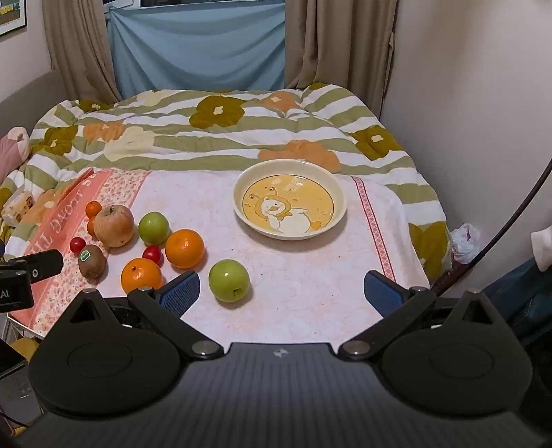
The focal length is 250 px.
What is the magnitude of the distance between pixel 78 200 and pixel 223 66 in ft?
4.352

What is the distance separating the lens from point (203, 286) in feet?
1.115

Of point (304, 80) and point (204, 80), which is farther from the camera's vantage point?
point (204, 80)

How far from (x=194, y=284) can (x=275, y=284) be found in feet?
0.798

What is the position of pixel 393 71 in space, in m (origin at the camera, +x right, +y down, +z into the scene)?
(0.667, -0.825, 1.242)

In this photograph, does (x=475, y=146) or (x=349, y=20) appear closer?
(x=475, y=146)

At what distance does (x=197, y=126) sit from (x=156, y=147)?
0.672 feet

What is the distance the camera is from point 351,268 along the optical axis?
0.372 metres

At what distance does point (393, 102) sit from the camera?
131.7 cm

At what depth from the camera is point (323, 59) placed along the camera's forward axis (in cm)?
116.0

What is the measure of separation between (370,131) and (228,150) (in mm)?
600

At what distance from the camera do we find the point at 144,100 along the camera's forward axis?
3.965 feet

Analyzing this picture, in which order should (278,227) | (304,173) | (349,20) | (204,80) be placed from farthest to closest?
1. (204,80)
2. (349,20)
3. (304,173)
4. (278,227)

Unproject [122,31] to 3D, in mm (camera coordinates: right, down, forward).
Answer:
(-1003, -1154, 1108)

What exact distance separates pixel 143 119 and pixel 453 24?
1.447 metres

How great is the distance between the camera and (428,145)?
40.98 inches

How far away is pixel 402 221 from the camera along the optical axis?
408mm

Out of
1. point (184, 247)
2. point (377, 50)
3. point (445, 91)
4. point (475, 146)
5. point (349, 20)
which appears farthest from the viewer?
point (377, 50)

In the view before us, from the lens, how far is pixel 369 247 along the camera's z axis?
0.402m

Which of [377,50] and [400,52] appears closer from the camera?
[400,52]

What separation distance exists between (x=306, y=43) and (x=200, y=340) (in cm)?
139.2

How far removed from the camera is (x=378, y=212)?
0.460 meters

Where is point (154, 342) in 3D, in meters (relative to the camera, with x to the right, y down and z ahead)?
(-0.032, 0.033, 0.053)
